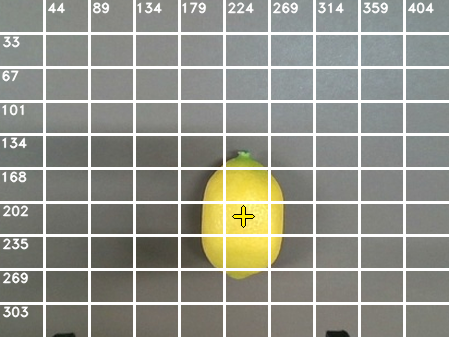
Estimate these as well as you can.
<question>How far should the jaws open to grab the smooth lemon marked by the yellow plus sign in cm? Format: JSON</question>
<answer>{"result_cm": 5.9}</answer>
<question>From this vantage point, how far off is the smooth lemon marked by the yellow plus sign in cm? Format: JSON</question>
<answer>{"result_cm": 28.9}</answer>
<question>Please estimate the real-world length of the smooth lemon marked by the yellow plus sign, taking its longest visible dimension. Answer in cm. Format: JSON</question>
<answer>{"result_cm": 9.6}</answer>
